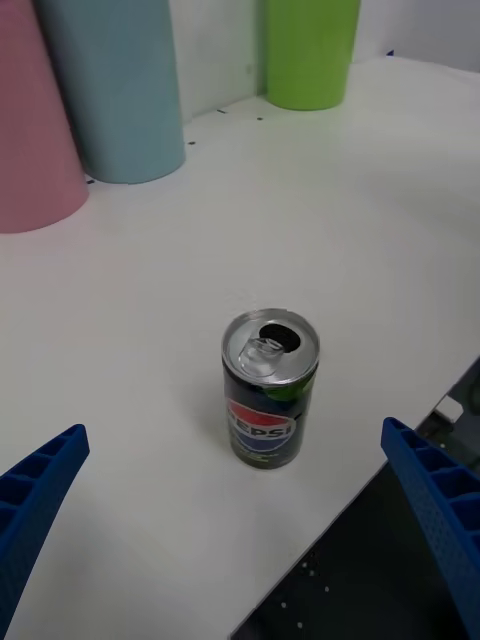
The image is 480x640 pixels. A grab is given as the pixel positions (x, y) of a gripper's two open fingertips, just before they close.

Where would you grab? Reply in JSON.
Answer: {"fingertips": [[206, 373], [332, 380]]}

